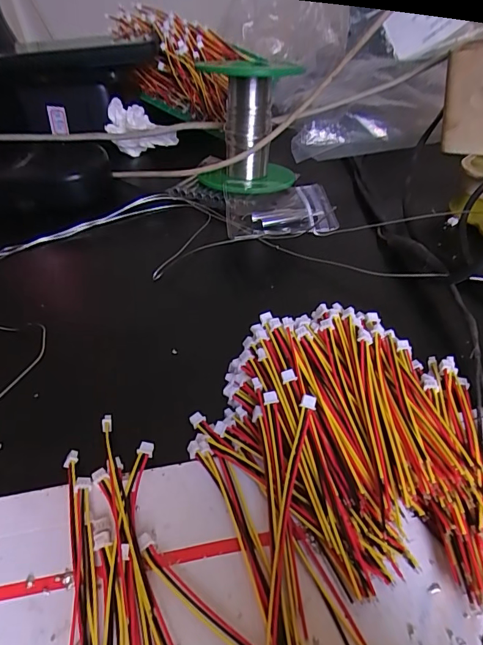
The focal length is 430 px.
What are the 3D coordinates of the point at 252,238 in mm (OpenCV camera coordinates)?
(7, -50, 258)

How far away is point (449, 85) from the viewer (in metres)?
0.242

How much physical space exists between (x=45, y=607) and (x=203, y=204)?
0.769 ft

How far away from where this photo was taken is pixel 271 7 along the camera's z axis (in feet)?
1.258

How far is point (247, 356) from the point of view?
170 mm

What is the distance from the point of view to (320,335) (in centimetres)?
17.6

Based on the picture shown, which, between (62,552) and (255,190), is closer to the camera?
(62,552)

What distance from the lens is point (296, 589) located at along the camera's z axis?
0.123 m

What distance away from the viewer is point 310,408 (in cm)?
14.9

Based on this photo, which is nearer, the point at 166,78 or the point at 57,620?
the point at 57,620

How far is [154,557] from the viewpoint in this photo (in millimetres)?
131

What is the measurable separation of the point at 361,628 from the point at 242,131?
0.847ft

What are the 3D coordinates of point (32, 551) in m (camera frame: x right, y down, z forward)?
(-0.066, 0.073, 0.136)

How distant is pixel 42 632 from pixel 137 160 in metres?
0.323

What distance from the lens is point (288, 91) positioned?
0.357 m

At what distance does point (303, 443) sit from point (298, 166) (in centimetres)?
22.6

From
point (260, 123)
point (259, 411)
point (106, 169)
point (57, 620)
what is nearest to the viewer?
point (57, 620)

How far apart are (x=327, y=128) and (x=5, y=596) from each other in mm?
302

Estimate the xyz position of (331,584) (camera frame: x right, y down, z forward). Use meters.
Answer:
(0.026, 0.076, 0.125)

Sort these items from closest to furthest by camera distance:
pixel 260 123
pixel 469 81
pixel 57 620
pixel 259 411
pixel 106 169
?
pixel 57 620, pixel 259 411, pixel 469 81, pixel 260 123, pixel 106 169

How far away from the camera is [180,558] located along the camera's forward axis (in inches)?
5.20

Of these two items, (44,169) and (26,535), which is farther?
(44,169)

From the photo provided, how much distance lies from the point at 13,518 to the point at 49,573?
0.025m
